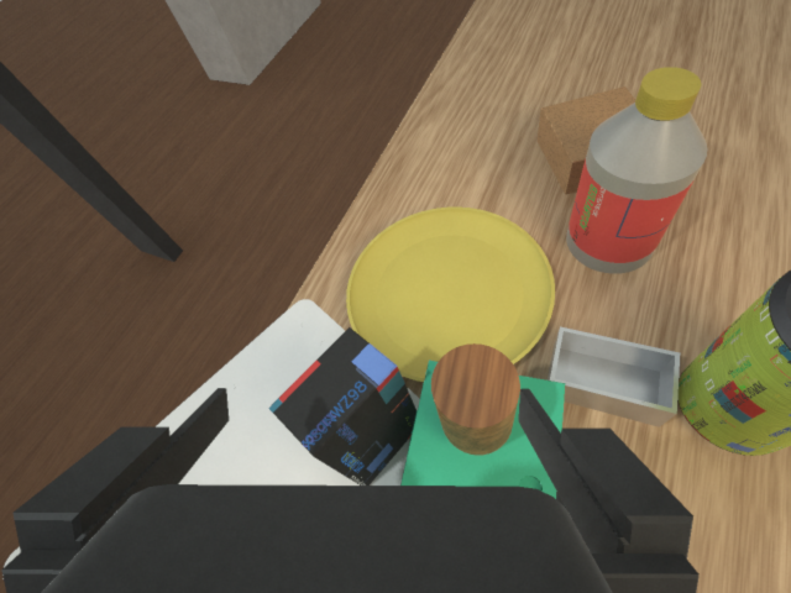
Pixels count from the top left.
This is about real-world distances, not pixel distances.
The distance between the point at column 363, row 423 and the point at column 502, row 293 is 177 mm.
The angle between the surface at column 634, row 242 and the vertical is 0 deg.
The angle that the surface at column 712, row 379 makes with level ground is 90 deg.
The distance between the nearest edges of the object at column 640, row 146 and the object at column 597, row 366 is 73 mm.
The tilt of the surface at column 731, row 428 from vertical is 0 deg.
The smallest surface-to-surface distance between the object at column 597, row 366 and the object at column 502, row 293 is 9 mm.
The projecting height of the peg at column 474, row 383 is 56 mm.
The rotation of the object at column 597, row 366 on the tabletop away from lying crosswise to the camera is 20 deg.
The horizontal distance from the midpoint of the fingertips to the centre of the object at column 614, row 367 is 142 mm.
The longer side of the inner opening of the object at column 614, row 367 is 68 mm.
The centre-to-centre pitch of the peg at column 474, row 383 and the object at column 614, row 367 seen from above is 99 mm.
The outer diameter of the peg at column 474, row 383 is 39 mm.
